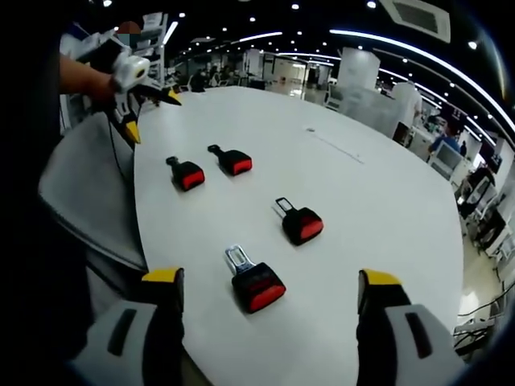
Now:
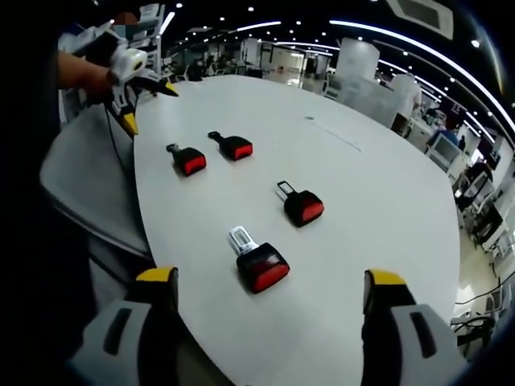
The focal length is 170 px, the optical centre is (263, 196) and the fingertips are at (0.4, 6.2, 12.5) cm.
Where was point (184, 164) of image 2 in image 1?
[182, 178]
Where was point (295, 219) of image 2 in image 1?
[294, 238]
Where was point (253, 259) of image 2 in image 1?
[249, 279]
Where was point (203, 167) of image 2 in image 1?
[201, 182]
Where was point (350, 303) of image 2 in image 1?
[347, 316]
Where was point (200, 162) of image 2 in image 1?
[199, 177]
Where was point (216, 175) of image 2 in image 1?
[215, 190]
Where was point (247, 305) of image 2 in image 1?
[242, 324]
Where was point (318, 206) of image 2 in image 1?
[317, 224]
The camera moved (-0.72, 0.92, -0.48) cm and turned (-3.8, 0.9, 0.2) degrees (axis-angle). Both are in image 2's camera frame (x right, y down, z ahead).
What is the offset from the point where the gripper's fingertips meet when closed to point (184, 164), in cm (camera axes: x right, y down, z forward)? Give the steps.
In image 1: (182, 178)
Lens distortion: small
Corrected for the turn = (182, 178) rotated by (3.8, -0.9, -0.2) degrees = (178, 167)
Disparity in x = 178 - 184 = -6 px, too small to triangulate
Estimated depth ≈ 28.8 cm
Right of the camera ≈ -14.5 cm
Down from the camera ≈ -5.9 cm
From the fingertips = (right, down, depth) - fingertips = (-14.5, -5.9, 28.8) - (0.4, 6.2, 12.5) = (-14.9, -12.1, 16.3) cm
Between the fingers? no
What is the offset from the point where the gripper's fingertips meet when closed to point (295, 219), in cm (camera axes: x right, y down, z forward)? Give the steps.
In image 1: (294, 238)
Lens distortion: small
Corrected for the turn = (294, 238) rotated by (3.8, -0.9, -0.2) degrees = (291, 226)
Disparity in y = 226 - 219 = 7 px, too small to triangulate
Estimated depth ≈ 24.7 cm
Right of the camera ≈ 4.8 cm
Down from the camera ≈ 3.5 cm
From the fingertips = (right, down, depth) - fingertips = (4.8, 3.5, 24.7) - (0.4, 6.2, 12.5) = (4.4, -2.7, 12.2) cm
Between the fingers? no
